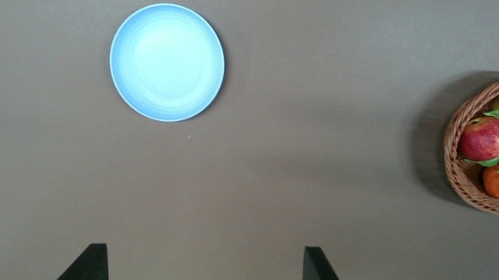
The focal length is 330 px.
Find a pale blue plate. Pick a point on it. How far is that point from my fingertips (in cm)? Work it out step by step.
Where the fingertips would meet: at (205, 266), depth ≈ 16.4 cm
Pale blue plate: at (167, 61), depth ≈ 59.1 cm
Forward = object depth - fingertip depth = 59.1 - 16.4 = 42.7 cm
Right of the fingertips ≈ -9.6 cm
Down from the fingertips ≈ -20.3 cm
Total distance = √(forward² + right² + down²) = √(42.7² + (-9.6)² + (-20.3)²) = 48.2 cm
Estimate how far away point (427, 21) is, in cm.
56.1
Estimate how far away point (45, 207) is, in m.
0.686
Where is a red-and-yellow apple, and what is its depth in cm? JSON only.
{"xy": [480, 138], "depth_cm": 53.0}
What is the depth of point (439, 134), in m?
0.611
